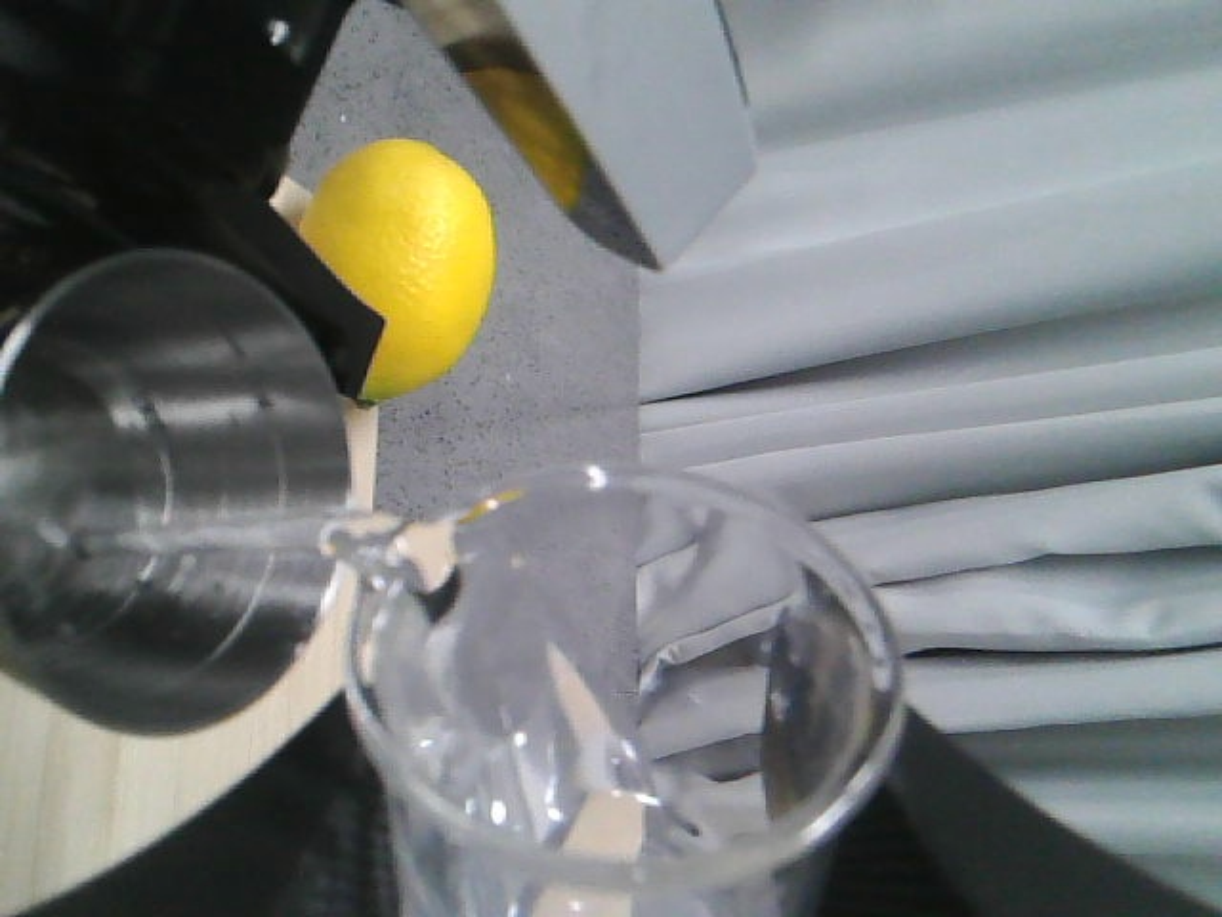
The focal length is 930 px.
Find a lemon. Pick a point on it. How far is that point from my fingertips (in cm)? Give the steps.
Where the fingertips would meet: pixel (623, 692), depth ≈ 11.7 cm
Lemon: pixel (396, 218), depth ≈ 28.2 cm
Ahead = object depth - fingertip depth = 28.2 - 11.7 = 16.5 cm
Right of the fingertips ≈ -6.7 cm
Down from the fingertips ≈ -9.8 cm
Distance = sqrt(ahead^2 + right^2 + down^2) = sqrt(16.5^2 + (-6.7)^2 + (-9.8)^2) = 20.3 cm
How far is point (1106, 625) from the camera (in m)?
0.51
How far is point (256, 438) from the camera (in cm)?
11.0
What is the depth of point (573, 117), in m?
0.09
